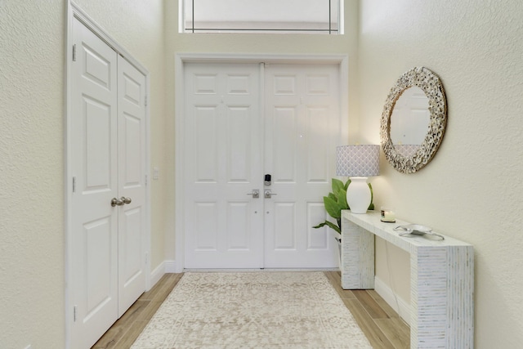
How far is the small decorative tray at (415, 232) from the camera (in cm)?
169.2
